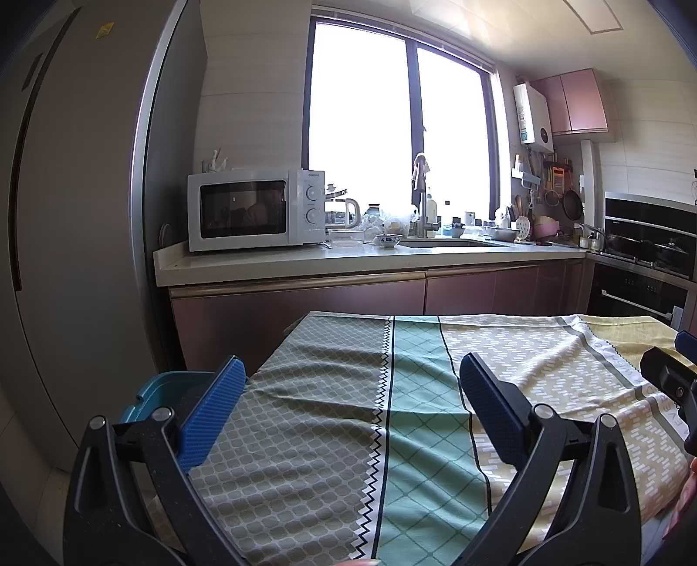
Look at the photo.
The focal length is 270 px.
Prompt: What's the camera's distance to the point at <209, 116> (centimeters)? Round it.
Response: Approx. 91cm.

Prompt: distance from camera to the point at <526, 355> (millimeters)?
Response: Approx. 339mm.

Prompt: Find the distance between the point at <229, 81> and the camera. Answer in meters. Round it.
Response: Approx. 0.89m.

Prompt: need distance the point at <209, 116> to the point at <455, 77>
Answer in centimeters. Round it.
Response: Approx. 164cm.

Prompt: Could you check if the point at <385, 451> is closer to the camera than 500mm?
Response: Yes.

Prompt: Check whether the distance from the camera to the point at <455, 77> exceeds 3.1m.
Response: No.

